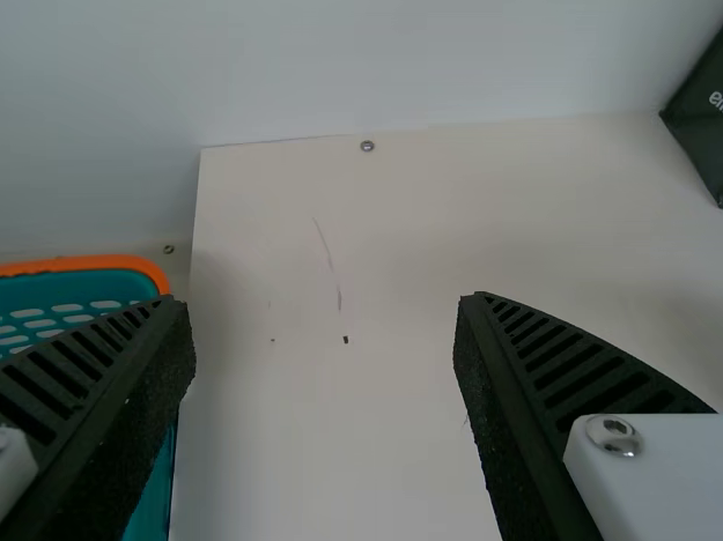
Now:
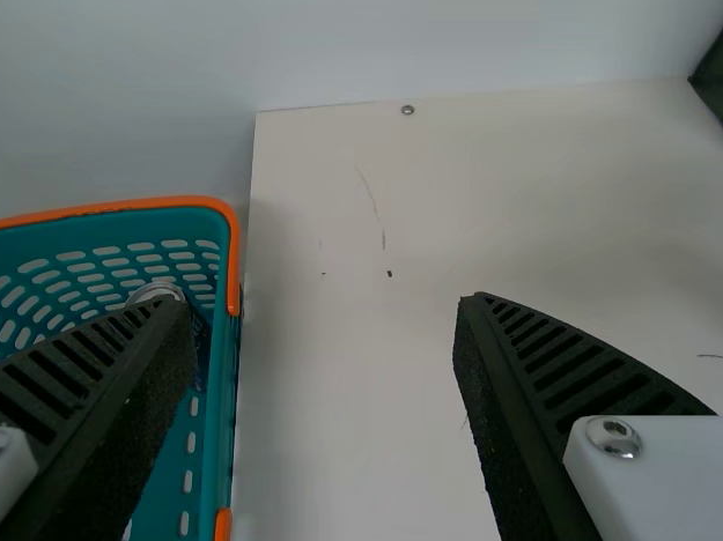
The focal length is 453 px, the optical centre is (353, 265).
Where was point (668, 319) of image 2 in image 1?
hidden
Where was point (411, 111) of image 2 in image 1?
[371, 147]
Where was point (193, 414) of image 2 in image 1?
hidden
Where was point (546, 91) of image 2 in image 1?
[515, 125]
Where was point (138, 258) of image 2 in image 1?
[65, 319]
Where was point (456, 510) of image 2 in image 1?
out of view
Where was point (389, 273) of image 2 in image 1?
[345, 339]
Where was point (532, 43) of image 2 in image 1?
[500, 76]
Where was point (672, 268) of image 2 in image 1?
[649, 328]
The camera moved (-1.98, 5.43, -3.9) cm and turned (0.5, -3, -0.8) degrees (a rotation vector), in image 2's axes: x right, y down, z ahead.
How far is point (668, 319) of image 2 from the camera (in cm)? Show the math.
Match in image 1: hidden, so can't triangulate
Depth ≈ 35.9 cm
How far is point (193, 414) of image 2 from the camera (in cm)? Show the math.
Match in image 1: hidden, so can't triangulate
Depth ≈ 48.1 cm
